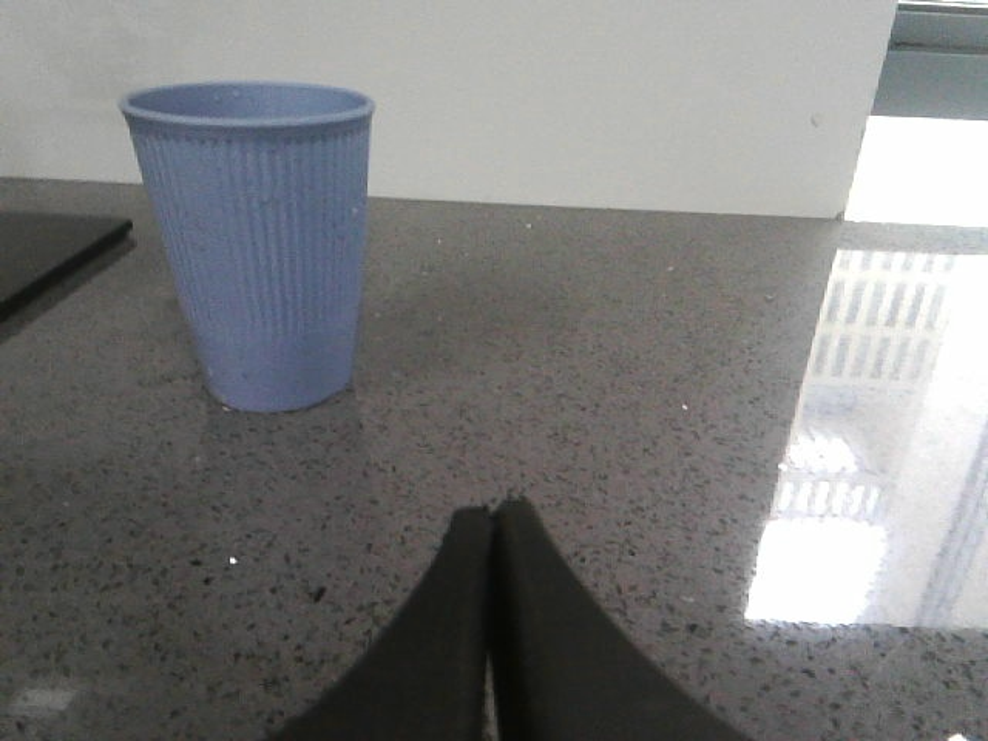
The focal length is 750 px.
the light blue ribbed cup from fingertips, gripper axes: left: 7.6 cm, then up: 1.9 cm, then forward: 14.3 cm
